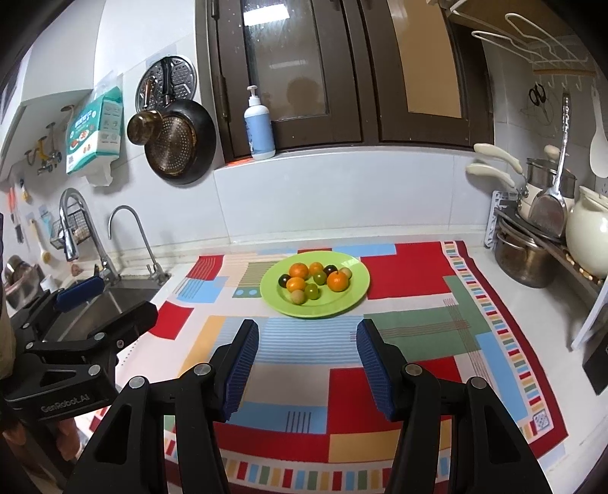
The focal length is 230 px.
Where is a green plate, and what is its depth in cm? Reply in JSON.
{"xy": [353, 289], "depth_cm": 43.3}
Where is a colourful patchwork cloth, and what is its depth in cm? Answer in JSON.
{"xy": [410, 334], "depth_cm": 33.3}
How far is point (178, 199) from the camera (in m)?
0.563
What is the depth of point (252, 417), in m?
0.247
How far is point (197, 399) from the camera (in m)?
0.060
